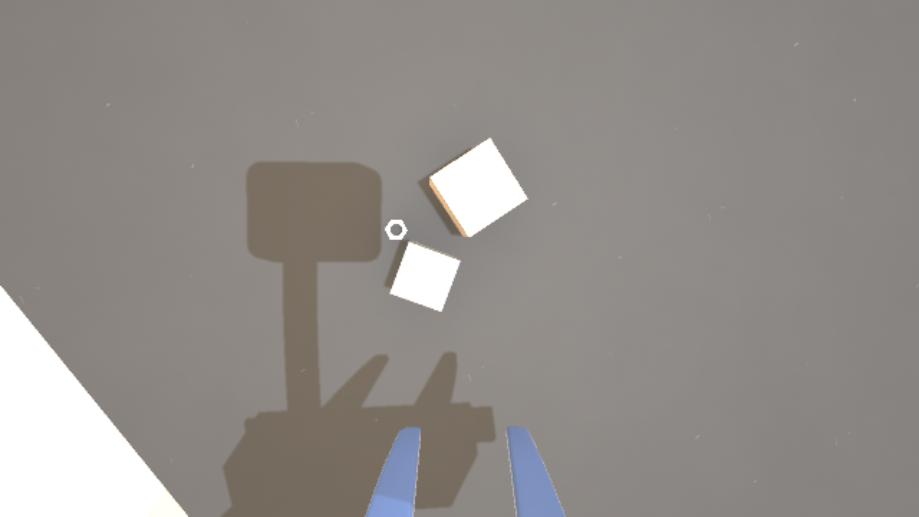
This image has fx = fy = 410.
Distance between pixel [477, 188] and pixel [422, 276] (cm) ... 4.7
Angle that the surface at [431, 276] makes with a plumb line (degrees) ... 90
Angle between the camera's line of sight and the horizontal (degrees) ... 83
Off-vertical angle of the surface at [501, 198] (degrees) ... 90
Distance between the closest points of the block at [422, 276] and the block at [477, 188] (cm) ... 1.2
